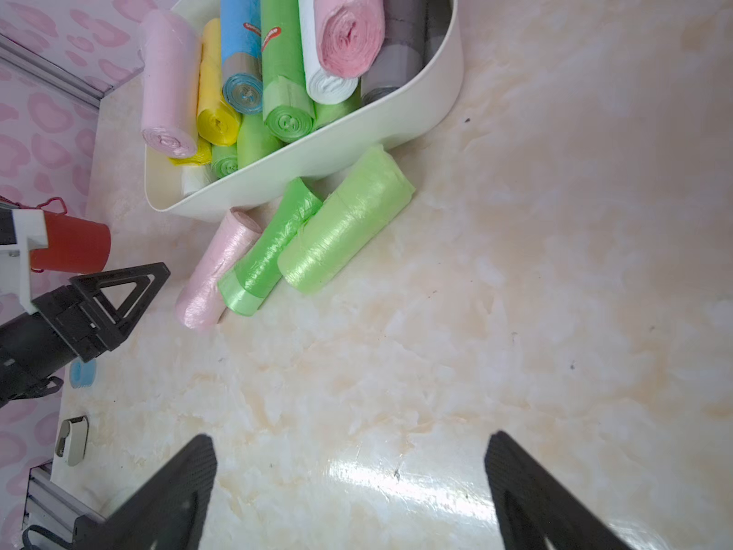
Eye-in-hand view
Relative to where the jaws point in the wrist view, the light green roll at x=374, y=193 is 31mm up.
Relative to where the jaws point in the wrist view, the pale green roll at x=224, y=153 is 47mm up.
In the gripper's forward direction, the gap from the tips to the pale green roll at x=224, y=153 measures 312mm.
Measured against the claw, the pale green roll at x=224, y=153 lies left.
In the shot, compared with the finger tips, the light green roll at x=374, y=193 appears higher.
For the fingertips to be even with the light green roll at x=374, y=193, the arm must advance 193mm.
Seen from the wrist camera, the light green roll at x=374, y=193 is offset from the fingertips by 23mm right.
